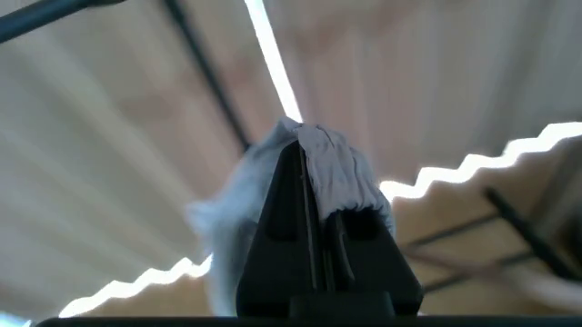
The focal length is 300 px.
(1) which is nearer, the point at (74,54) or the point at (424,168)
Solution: the point at (74,54)
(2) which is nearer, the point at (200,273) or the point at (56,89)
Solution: the point at (56,89)
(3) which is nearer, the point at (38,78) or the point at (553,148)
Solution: the point at (38,78)
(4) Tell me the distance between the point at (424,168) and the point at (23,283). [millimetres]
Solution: 1548 mm
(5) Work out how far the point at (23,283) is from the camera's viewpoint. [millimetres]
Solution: 1090 mm
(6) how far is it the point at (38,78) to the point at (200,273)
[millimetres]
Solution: 906 mm
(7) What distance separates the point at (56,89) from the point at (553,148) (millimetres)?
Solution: 1619 mm
